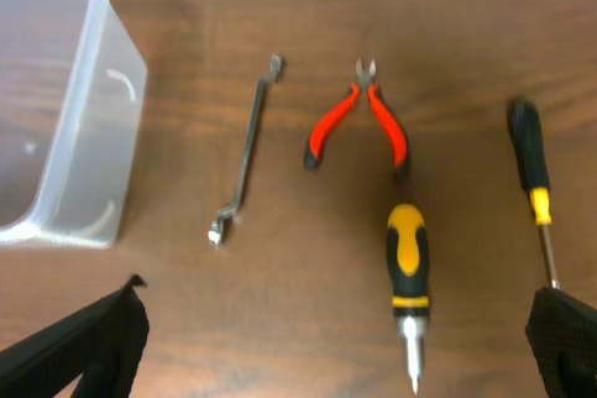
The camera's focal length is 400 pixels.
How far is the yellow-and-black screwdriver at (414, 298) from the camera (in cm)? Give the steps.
Actual span ≈ 2.3 cm
Edge pixels: (392, 299), (427, 298)
Apparent span = √((427 − 392)² + (299 − 298)²) = 35 px
Depth = focal length × actual span ÷ apparent span = 400 × 2.3 ÷ 35 = 26.3 cm
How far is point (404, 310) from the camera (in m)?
0.259
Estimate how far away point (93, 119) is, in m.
0.251
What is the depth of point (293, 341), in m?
0.275
